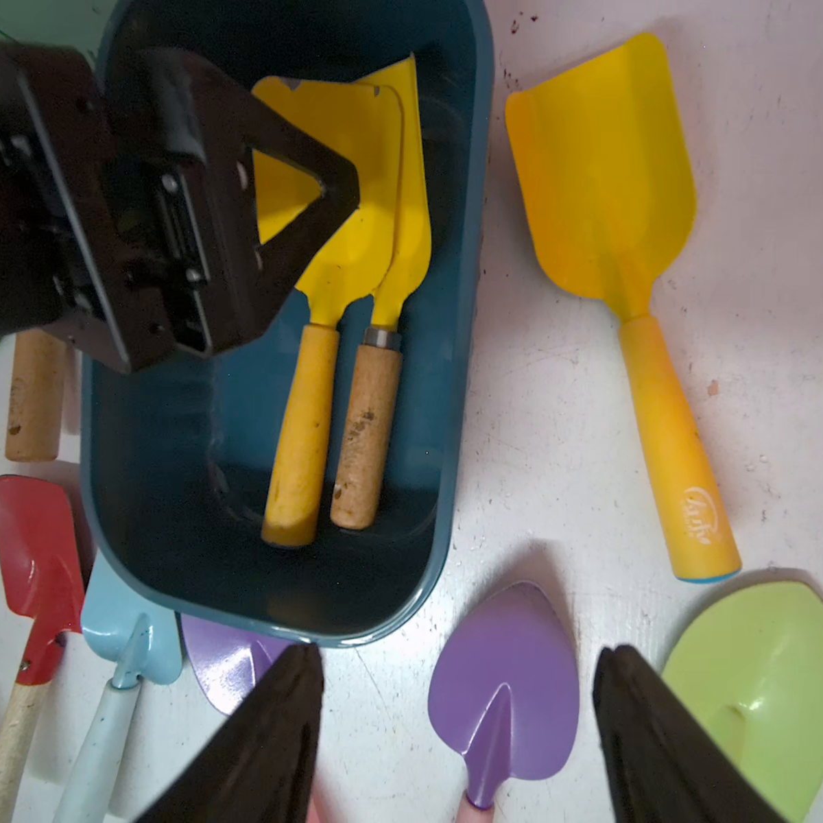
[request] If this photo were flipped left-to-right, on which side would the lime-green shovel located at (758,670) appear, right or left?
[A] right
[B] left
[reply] [B]
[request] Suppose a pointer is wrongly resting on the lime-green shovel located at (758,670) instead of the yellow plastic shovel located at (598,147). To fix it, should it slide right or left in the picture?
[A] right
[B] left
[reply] [B]
